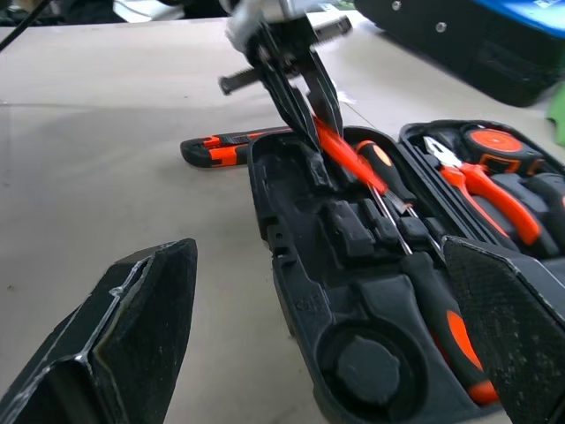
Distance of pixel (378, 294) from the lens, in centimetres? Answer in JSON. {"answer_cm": 21}
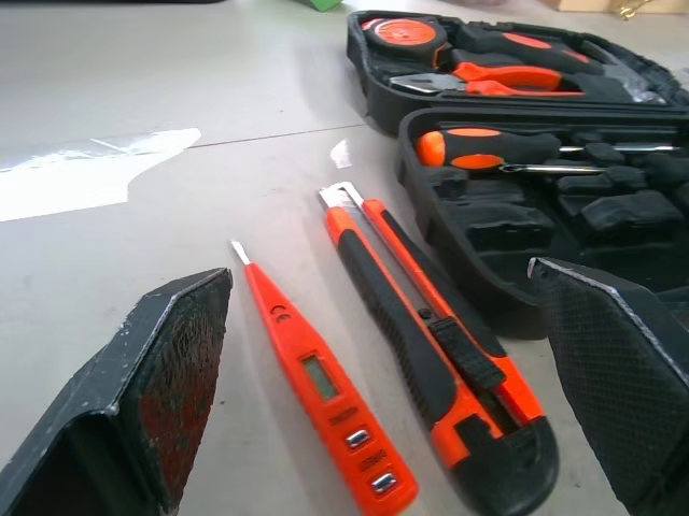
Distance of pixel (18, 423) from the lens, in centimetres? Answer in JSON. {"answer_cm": 12}
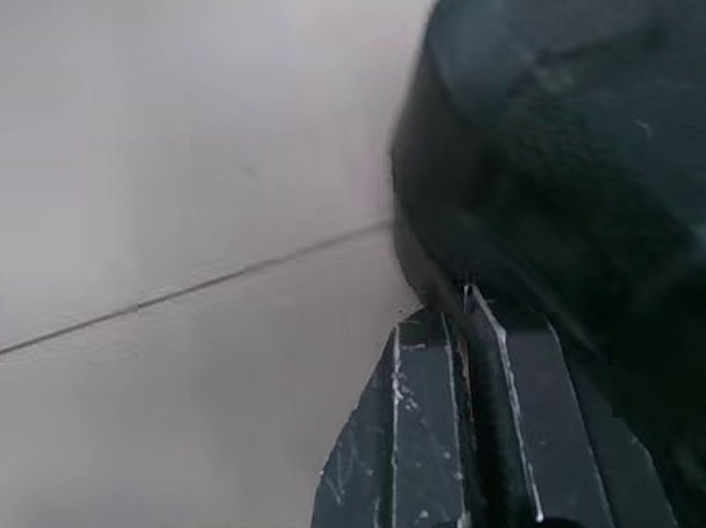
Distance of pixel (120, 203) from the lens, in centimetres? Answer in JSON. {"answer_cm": 13}
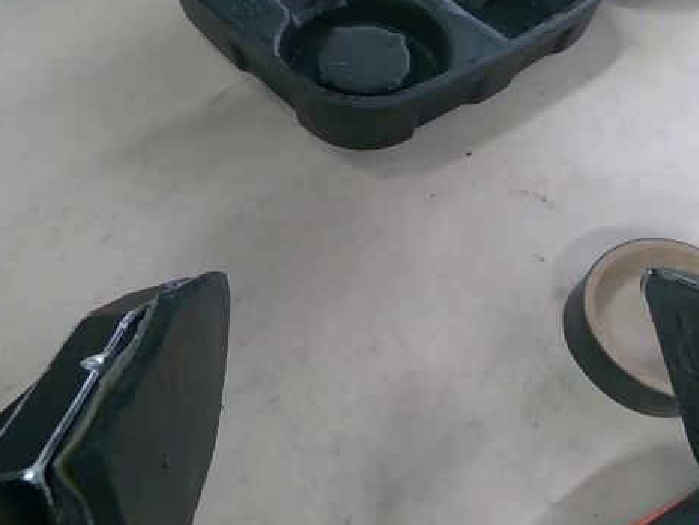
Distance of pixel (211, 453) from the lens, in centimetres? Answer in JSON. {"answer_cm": 9}
